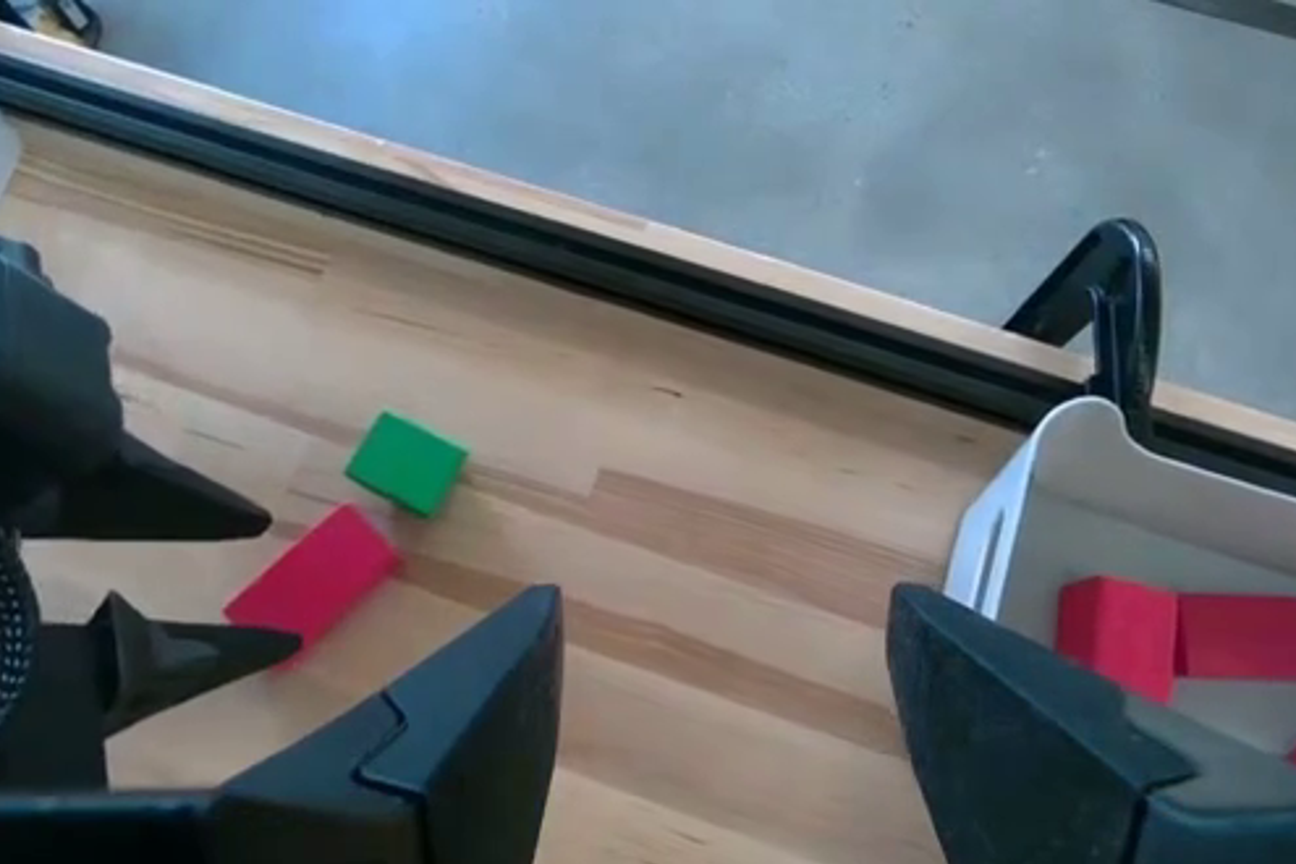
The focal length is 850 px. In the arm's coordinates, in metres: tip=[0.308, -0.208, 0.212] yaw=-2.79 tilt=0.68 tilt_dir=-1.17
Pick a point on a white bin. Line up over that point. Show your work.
White bin: pixel (1095, 509)
Where the gripper would land: (705, 707)
Offset right in the image ≈ 0.158 m
Offset up in the image ≈ 0.077 m
Image right, in the arm's axes = (cos(yaw), sin(yaw)) = (cos(-2.79), sin(-2.79)) = (-0.939, -0.344)
Image up, in the arm's axes = (-sin(yaw), cos(yaw)) = (0.344, -0.939)
Move = offset right × image right + offset up × image up = 0.158 × (-0.939, -0.344) + 0.077 × (0.344, -0.939) = (-0.122, -0.127) m
Goal = tip + move = (0.308, -0.208) + (-0.122, -0.127) = (0.186, -0.335) m
Length of the move = √((-0.122)² + (-0.127)²) = 0.176 m
Lined up before moving (within 0.02 m)? 0.176 ≥ 0.02, so no
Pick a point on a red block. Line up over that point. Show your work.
Red block: pixel (1119, 616)
Where the gripper would land: (705, 707)
Offset right in the image ≈ 0.150 m
Offset up in the image ≈ 0.030 m
Image right, in the arm's axes = (cos(yaw), sin(yaw)) = (cos(-2.79), sin(-2.79)) = (-0.939, -0.344)
Image up, in the arm's axes = (-sin(yaw), cos(yaw)) = (0.344, -0.939)
Move = offset right × image right + offset up × image up = 0.150 × (-0.939, -0.344) + 0.030 × (0.344, -0.939) = (-0.131, -0.080) m
Goal = tip + move = (0.308, -0.208) + (-0.131, -0.080) = (0.177, -0.288) m
Length of the move = √((-0.131)² + (-0.080)²) = 0.153 m
Lined up before moving (within 0.02 m)? 0.153 ≥ 0.02, so no
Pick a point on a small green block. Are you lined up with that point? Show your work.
Small green block: pixel (404, 462)
Where the gripper would land: (705, 707)
Offset right in the image ≈ -0.116 m
Offset up in the image ≈ 0.090 m
Image right, in the arm's axes = (cos(yaw), sin(yaw)) = (cos(-2.79), sin(-2.79)) = (-0.939, -0.344)
Image up, in the arm's axes = (-sin(yaw), cos(yaw)) = (0.344, -0.939)
Move = offset right × image right + offset up × image up = -0.116 × (-0.939, -0.344) + 0.090 × (0.344, -0.939) = (0.140, -0.045) m
Goal = tip + move = (0.308, -0.208) + (0.140, -0.045) = (0.448, -0.253) m
Length of the move = √(0.140² + (-0.045)²) = 0.147 m
Lined up (within 0.02 m)? 0.147 ≥ 0.02, so no
